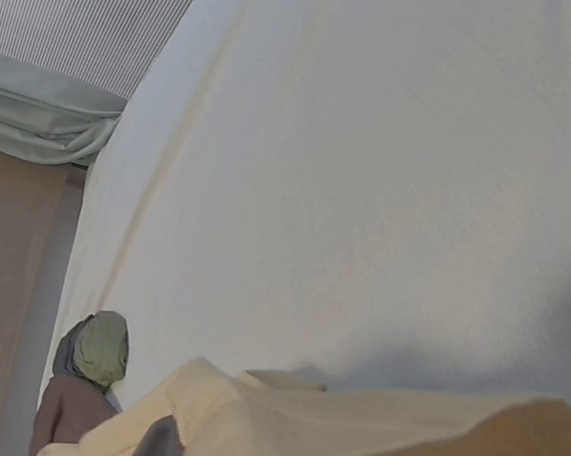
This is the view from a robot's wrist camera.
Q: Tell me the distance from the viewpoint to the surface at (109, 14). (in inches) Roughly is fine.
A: Depth: 40 in.
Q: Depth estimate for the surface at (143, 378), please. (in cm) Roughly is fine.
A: It's roughly 38 cm from the lens.
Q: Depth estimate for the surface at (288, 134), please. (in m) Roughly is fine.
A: 0.33 m, roughly.
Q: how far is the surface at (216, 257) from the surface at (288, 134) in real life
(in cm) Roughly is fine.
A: My estimate is 13 cm.
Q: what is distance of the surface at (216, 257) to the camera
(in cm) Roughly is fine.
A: 35 cm or so.
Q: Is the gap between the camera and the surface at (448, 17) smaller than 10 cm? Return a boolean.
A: false
